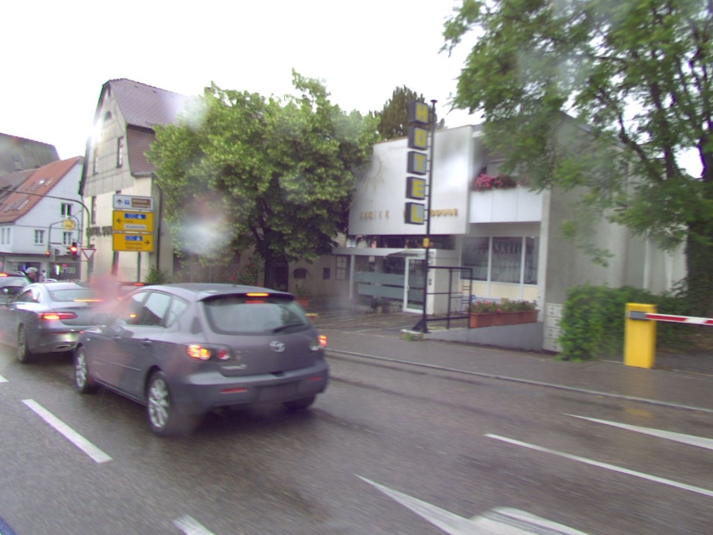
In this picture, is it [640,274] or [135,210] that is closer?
[640,274]

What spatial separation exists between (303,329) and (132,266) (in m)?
25.8

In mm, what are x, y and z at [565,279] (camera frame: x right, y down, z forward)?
(7150, 390, 16966)

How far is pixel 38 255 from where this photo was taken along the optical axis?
1928 inches

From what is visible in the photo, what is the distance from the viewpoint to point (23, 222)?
157 ft

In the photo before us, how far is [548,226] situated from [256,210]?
11.4 m

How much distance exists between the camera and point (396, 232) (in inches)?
851

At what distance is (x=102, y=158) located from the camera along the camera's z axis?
109 ft

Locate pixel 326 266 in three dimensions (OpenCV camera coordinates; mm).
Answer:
(-1845, -17, 33424)

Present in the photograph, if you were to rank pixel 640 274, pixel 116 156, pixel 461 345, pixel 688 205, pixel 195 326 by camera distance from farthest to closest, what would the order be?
pixel 116 156 > pixel 640 274 > pixel 461 345 > pixel 688 205 > pixel 195 326

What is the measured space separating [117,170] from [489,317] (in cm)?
2490

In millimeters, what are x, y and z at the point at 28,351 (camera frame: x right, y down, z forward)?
(-5723, 1441, 9499)

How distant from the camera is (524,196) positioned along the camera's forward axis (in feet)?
56.0

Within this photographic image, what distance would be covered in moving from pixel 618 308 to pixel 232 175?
14922mm

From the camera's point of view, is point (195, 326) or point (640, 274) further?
point (640, 274)

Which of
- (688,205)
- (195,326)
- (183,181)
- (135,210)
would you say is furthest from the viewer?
(135,210)

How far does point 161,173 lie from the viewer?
2362cm

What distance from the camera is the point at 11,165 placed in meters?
79.3

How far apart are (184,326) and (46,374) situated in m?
4.68

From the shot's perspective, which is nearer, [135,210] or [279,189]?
[279,189]

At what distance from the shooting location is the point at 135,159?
28.9 metres

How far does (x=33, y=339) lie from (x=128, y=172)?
22319mm

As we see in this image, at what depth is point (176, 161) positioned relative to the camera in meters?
22.2
